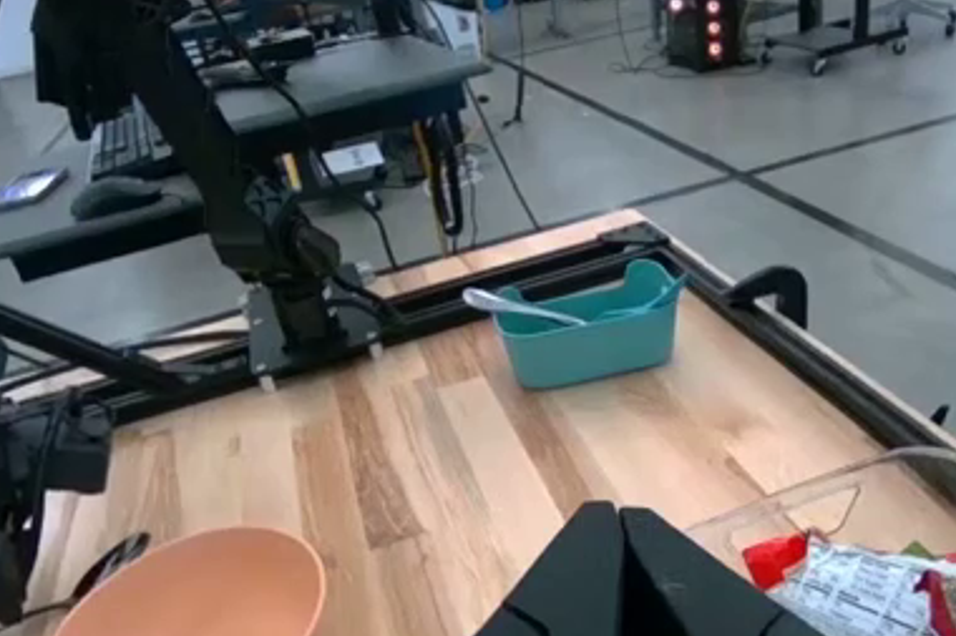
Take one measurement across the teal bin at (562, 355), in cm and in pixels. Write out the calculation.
Actual size ≈ 14.5 cm
Edge pixels: (510, 363), (675, 301)
Apparent size = √((675 - 510)² + (363 - 301)²) = 176 px
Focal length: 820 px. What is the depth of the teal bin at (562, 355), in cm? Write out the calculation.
Depth = focal length · actual size / apparent size = 820 · 14.5 / 176 = 67.6 cm
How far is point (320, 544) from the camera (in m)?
0.578
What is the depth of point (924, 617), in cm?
29.4
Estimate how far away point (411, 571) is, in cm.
54.2
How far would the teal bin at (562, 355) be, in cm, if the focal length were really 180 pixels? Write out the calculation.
Depth = focal length · actual size / apparent size = 180 · 14.5 / 176 = 14.8 cm
